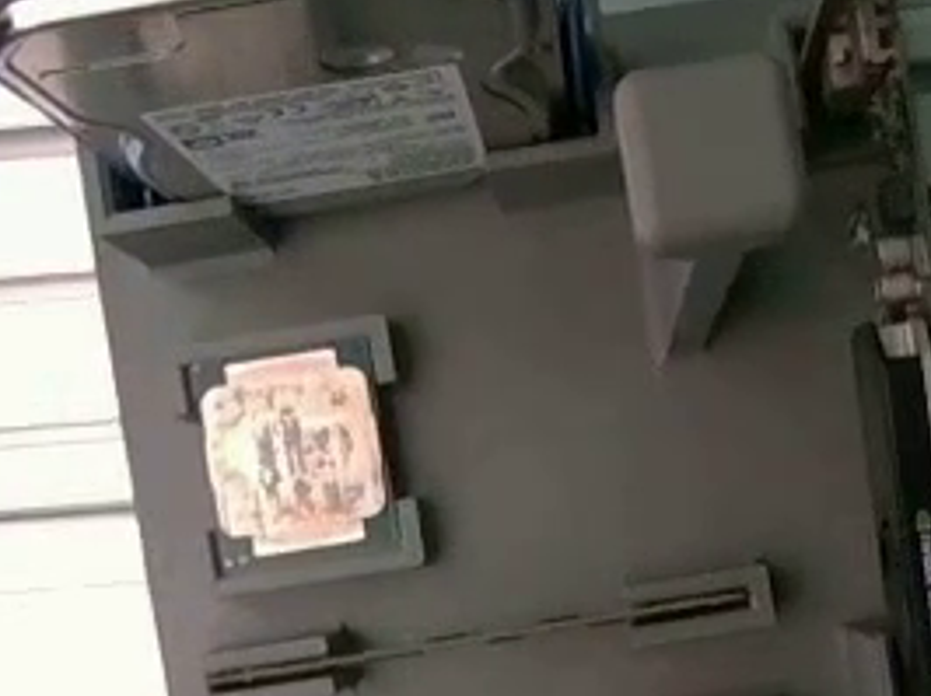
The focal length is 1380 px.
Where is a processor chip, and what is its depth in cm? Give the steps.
Location: (288, 431)
Endpoints: (278, 359), (310, 549)
Size in the image = √((310 − 278)² + (549 − 359)²) = 193 px
True size ≈ 4.8 cm
Depth = focal length × true size ÷ size in the image = 1380 × 4.8 ÷ 193 = 34.3 cm
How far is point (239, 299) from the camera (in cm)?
35.9
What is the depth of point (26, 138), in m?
0.37
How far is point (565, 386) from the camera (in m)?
0.36
